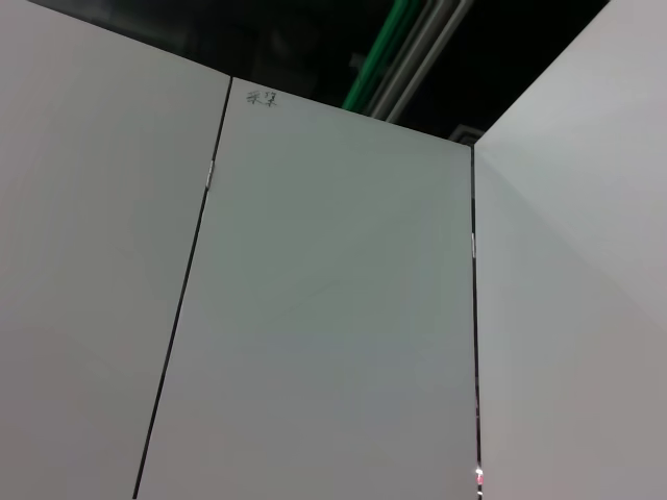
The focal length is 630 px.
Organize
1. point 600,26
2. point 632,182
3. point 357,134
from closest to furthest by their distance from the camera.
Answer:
point 632,182
point 600,26
point 357,134

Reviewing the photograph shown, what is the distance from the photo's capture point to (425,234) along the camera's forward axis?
3.059 feet

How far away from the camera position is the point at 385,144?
3.190 ft

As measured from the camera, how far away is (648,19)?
70.0 cm

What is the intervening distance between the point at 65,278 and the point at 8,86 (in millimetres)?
263

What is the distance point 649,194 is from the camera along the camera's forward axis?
0.641 meters

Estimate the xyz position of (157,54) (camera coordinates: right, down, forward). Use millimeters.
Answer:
(-256, -276, 891)

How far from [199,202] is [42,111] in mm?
218

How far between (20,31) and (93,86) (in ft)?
0.381

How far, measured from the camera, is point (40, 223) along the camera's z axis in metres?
0.731

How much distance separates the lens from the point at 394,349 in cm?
83.4

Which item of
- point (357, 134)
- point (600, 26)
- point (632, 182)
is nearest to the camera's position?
point (632, 182)

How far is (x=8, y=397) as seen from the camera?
64.8 cm

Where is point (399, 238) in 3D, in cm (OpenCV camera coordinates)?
(8.6, -2.0, 91.2)

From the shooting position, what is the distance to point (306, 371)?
0.776 meters

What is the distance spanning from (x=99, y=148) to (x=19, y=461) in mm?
377

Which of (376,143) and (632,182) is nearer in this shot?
(632,182)

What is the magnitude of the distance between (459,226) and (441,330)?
176 millimetres

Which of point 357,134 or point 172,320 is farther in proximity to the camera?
point 357,134

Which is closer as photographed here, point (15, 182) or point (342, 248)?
point (15, 182)

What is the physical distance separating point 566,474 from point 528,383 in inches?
4.80

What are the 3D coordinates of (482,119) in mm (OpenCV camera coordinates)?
(611, -572, 2732)

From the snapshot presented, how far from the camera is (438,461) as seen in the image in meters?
0.785
